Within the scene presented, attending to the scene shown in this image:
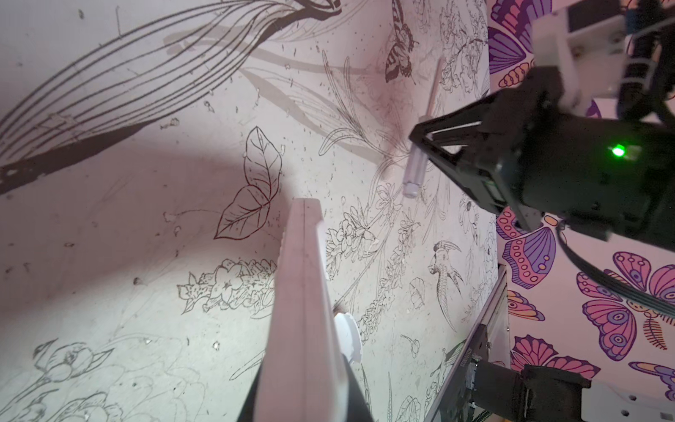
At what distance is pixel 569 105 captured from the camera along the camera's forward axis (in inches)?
7.92

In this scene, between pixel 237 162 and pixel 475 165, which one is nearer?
pixel 237 162

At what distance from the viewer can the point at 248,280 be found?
16.3cm

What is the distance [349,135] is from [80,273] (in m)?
0.191

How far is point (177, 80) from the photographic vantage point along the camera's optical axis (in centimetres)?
12.9

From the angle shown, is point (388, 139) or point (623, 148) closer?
point (623, 148)

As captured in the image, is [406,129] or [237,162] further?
[406,129]

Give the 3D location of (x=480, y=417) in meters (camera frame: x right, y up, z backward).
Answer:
(0.233, -0.322, -0.512)

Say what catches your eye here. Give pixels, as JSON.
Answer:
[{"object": "white remote control", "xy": [300, 302]}]

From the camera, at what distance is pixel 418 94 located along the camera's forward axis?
1.107ft

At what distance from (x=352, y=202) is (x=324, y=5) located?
14.1cm

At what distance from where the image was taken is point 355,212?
0.245 m

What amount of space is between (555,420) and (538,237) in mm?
364

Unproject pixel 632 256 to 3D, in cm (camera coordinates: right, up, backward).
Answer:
(51.8, -7.5, -57.6)

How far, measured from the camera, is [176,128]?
0.130 metres

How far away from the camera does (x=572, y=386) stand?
38.9 cm

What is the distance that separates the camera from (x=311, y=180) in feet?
0.669

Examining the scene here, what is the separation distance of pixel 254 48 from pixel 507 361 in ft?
2.676
